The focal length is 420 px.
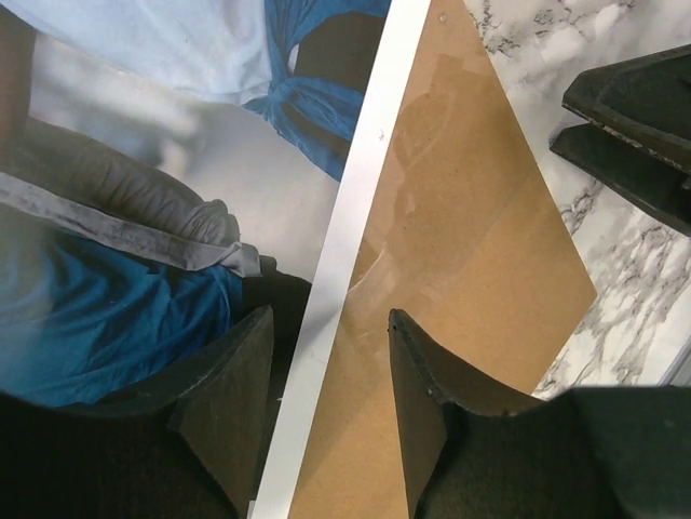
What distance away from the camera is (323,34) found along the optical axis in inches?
5.60

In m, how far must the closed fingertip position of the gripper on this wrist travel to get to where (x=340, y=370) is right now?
0.035

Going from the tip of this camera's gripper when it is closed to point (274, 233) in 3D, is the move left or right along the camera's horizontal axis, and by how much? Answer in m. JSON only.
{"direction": "left", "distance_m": 0.019}

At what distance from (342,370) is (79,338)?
94 millimetres

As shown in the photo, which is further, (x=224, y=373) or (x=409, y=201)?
(x=409, y=201)

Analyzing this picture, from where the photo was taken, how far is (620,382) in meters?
0.313

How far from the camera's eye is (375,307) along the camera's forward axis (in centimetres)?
17.6

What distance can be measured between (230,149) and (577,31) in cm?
19.5

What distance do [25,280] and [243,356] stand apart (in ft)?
0.208

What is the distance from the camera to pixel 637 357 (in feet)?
1.049

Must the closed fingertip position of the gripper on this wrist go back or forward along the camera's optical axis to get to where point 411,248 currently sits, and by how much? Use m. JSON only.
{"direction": "forward", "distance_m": 0.032}

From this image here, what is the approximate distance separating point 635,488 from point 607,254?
0.282 metres

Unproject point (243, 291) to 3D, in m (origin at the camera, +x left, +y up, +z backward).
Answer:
(0.036, -0.009, -0.145)

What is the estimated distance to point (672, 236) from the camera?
313 mm

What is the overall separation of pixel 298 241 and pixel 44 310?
0.078 meters

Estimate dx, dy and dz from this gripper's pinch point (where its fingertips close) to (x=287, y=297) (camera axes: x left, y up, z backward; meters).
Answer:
(0.016, 0.007, -0.005)

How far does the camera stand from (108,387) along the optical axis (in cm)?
12.8

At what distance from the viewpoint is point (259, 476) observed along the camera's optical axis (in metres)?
0.163

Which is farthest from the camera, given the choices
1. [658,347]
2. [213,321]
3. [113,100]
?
[658,347]

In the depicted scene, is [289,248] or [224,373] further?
[289,248]

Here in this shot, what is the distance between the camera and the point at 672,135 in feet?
0.483

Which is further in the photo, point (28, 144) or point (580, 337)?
point (580, 337)

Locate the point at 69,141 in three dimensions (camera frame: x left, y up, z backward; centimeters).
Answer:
(7.5, 3.3, -11.2)

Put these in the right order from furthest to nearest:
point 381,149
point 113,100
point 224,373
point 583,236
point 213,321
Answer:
point 583,236 > point 381,149 > point 213,321 > point 113,100 > point 224,373

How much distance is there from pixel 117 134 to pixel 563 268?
229mm

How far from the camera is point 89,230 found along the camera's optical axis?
4.64 inches

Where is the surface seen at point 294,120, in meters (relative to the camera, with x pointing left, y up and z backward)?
(0.019, 0.049, -0.143)
